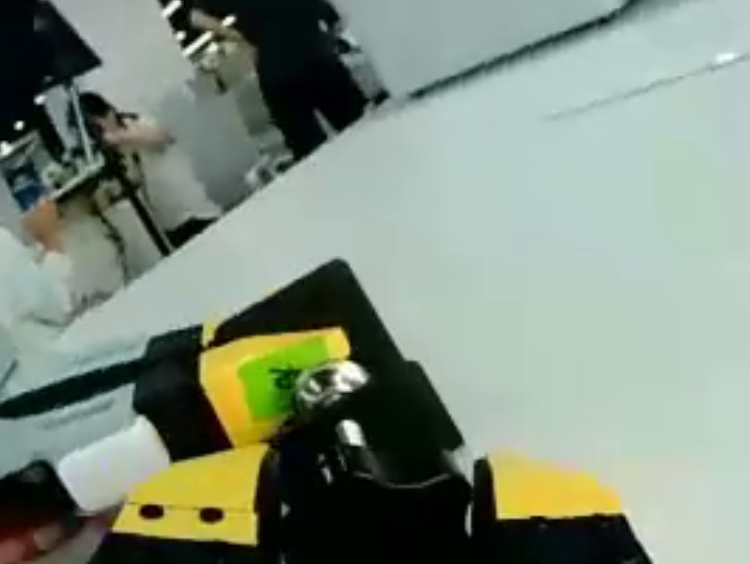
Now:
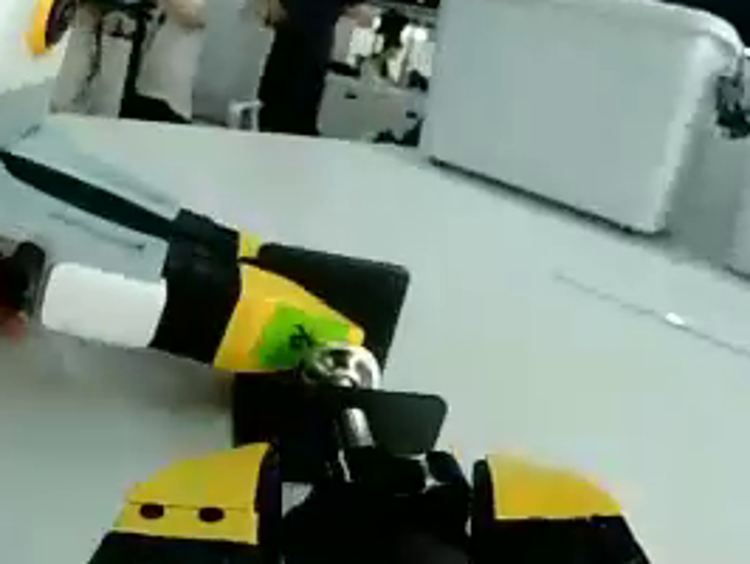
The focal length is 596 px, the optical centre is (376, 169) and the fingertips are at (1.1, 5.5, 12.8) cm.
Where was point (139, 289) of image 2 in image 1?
[127, 435]
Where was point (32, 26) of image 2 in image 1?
out of view
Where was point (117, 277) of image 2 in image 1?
[106, 440]
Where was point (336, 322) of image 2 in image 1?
[310, 341]
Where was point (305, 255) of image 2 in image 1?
[256, 308]
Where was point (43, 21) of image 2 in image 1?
out of view
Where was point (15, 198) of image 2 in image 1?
[12, 435]
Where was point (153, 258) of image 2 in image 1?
[123, 405]
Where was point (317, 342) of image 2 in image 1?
[299, 372]
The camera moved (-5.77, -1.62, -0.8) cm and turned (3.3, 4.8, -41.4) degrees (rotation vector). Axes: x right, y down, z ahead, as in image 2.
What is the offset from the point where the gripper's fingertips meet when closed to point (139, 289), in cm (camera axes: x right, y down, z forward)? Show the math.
In image 1: (127, 435)
Lens distortion: too large to triangulate
Estimated depth: about 14.1 cm
Right of the camera: about -6.0 cm
Down from the camera: about 3.1 cm
From the fingertips = (right, down, depth) - fingertips = (-6.0, 3.1, 14.1) - (1.1, 5.5, 12.8) = (-7.1, -2.4, 1.3) cm
Between the fingers? no
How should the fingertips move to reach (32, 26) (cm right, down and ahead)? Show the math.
In image 1: out of view, so can't triangulate
Estimated depth: about 14.2 cm
Right of the camera: about -9.6 cm
Down from the camera: about -4.0 cm
From the fingertips = (right, down, depth) - fingertips = (-9.6, -4.0, 14.2) - (1.1, 5.5, 12.8) = (-10.7, -9.5, 1.4) cm
Between the fingers? no
